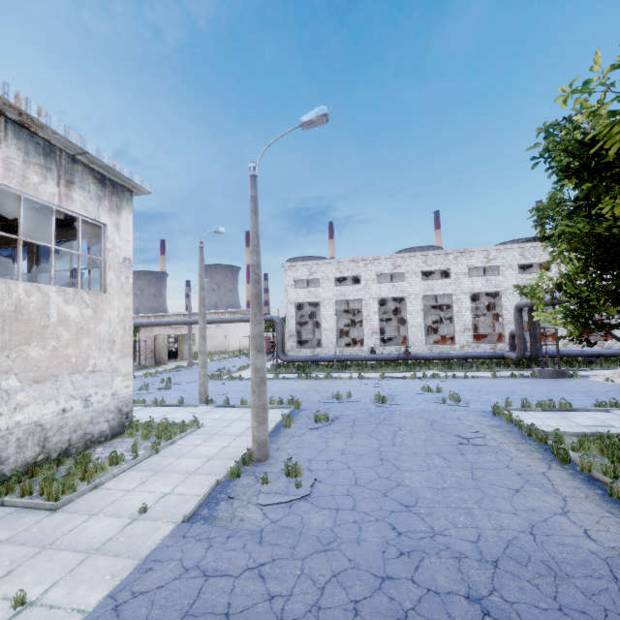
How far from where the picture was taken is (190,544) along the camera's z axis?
217 inches

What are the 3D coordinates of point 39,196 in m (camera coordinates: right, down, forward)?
(-8.17, -3.44, 9.36)

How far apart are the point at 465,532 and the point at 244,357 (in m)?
43.2

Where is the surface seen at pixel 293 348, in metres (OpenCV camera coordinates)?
(-1.87, 4.22, 34.22)

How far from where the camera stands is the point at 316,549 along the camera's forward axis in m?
5.27

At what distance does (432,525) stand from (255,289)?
7001 millimetres

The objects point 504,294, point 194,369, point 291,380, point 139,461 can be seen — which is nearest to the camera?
point 139,461

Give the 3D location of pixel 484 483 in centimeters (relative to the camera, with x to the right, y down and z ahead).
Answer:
(408, 406, 723)

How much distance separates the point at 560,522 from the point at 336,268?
29335mm

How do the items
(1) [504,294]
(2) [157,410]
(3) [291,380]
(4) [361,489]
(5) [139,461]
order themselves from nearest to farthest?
(4) [361,489] → (5) [139,461] → (2) [157,410] → (3) [291,380] → (1) [504,294]

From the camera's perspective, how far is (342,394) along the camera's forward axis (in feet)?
53.7

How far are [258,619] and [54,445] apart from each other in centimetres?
894

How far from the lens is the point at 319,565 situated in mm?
4918

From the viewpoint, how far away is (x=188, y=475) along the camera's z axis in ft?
27.1

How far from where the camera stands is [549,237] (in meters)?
9.38

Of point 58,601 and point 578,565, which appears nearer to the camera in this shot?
point 58,601

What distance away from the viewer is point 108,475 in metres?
8.12

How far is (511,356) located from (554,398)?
1064 cm

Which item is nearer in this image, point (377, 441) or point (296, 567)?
point (296, 567)

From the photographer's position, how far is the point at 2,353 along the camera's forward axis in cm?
823

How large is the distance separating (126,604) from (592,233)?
1090cm

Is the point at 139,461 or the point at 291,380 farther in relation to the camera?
the point at 291,380

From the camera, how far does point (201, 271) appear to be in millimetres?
16906
